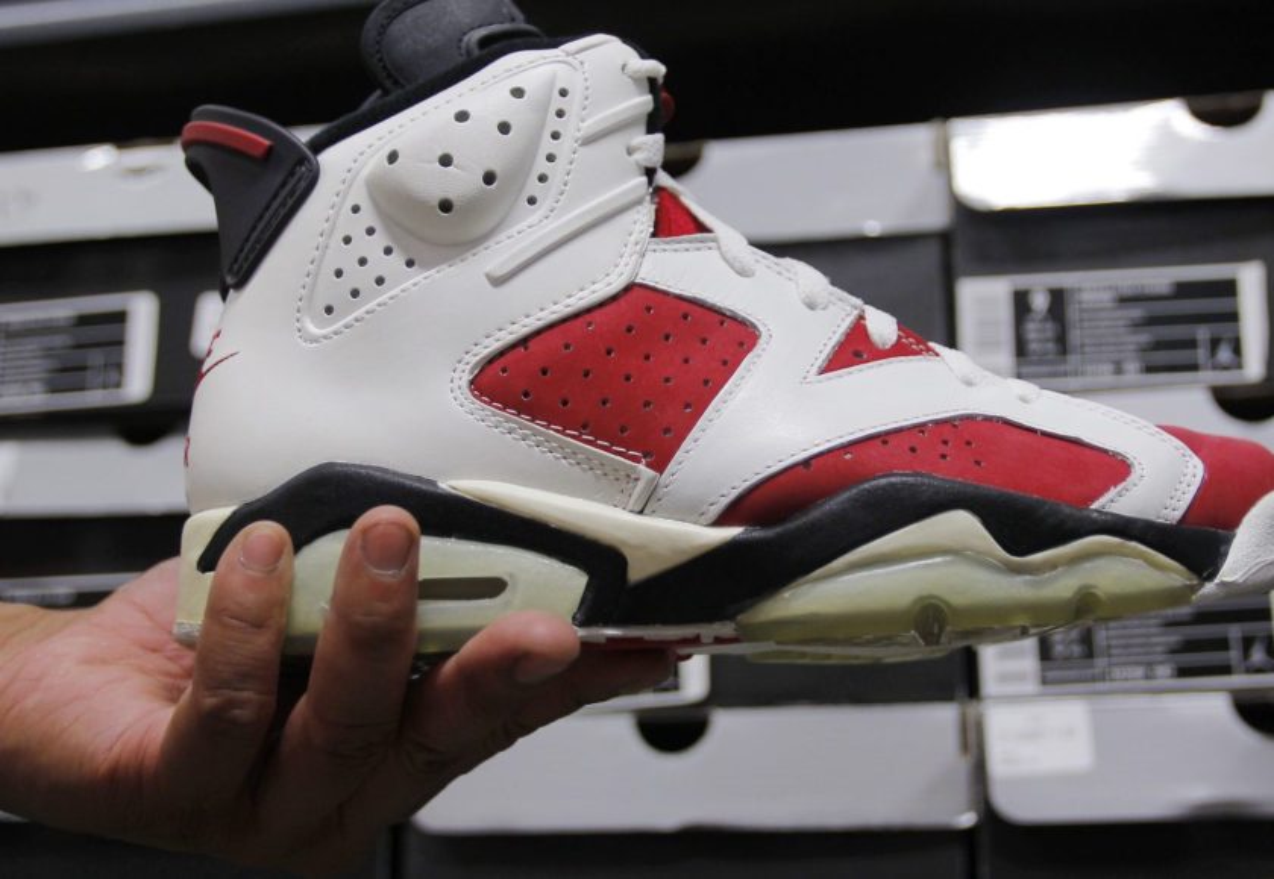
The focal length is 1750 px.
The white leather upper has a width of 11 cm.
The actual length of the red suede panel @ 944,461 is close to 10 cm.
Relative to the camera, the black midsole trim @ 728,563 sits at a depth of 43 cm.
